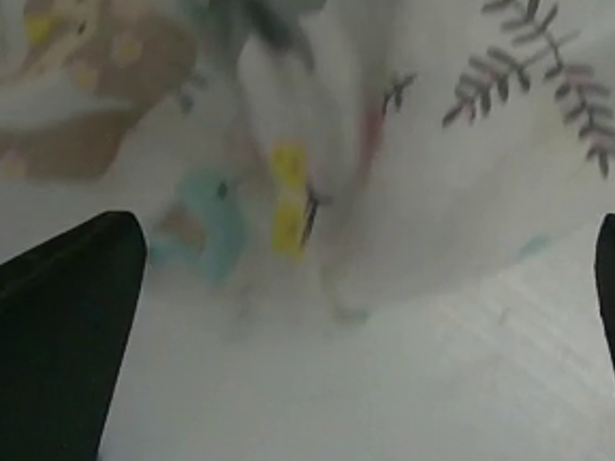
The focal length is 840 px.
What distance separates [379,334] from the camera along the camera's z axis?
24.9 cm

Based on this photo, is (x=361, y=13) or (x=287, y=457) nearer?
(x=361, y=13)

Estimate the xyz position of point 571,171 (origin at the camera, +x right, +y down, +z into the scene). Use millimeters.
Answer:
(76, -17, 234)

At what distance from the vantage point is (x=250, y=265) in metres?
0.246

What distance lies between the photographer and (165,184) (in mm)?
241

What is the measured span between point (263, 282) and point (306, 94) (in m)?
0.056

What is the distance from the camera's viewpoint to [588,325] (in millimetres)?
247

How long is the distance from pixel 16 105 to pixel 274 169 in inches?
2.83

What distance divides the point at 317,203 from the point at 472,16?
6.8 centimetres

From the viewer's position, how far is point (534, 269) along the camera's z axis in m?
0.245

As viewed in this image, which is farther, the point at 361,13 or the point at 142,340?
the point at 142,340

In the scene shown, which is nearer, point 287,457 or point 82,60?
point 82,60

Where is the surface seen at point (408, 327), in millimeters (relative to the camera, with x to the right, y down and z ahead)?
(30, 28, 248)

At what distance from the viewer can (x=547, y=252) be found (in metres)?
0.244

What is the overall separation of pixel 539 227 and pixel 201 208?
0.318 feet

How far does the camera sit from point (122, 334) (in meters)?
0.149

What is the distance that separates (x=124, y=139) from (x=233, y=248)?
4.3cm

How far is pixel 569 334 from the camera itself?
9.73 inches

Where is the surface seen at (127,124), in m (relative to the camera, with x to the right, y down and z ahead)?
(-0.050, -0.030, 0.237)

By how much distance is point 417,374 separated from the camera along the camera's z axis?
0.250 meters

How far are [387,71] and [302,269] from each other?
6.3 centimetres
